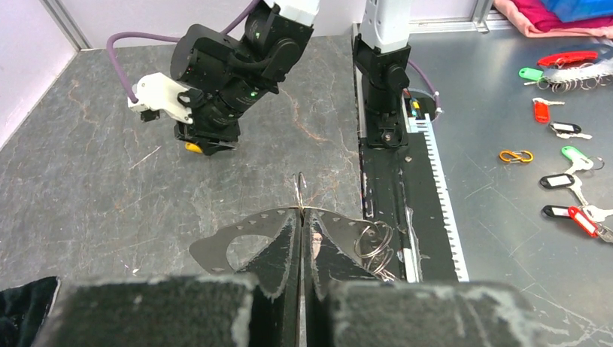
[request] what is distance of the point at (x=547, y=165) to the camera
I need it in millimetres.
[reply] 513 mm
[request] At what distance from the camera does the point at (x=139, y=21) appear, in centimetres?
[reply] 82.3 cm
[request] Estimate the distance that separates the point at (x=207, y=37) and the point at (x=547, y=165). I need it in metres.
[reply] 0.537 m
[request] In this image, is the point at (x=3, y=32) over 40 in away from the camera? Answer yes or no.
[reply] no
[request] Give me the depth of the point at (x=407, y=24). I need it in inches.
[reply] 18.4 in
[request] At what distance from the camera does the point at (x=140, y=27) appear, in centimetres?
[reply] 83.8 cm
